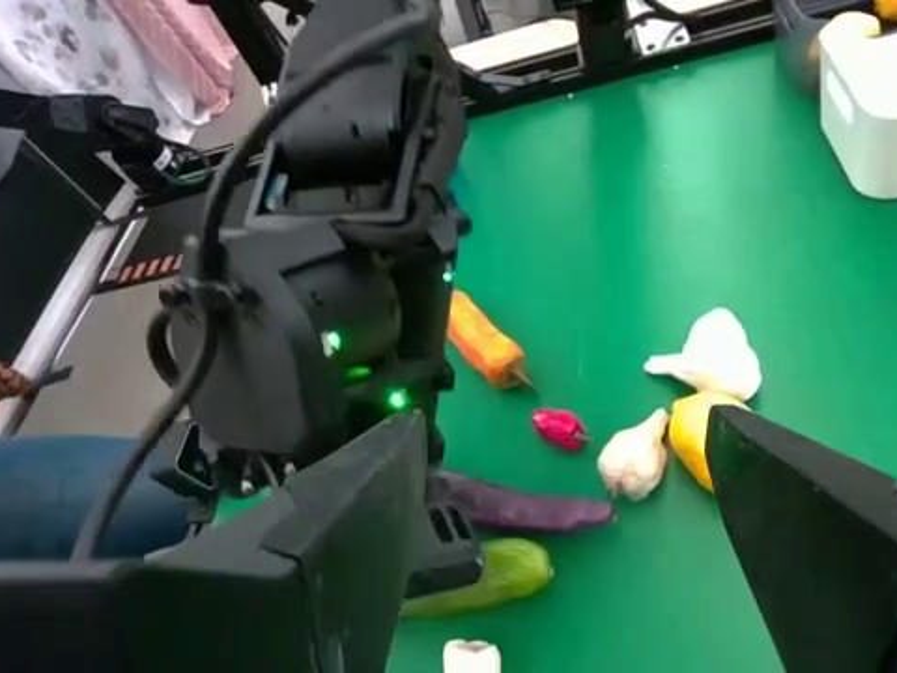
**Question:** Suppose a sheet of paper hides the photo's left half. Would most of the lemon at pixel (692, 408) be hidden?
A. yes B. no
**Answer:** B.

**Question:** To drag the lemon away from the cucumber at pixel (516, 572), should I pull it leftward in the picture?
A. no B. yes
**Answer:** A.

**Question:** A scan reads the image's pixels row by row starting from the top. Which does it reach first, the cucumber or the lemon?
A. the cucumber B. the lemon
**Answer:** B.

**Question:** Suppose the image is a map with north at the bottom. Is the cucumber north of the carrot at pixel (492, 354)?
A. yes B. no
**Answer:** A.

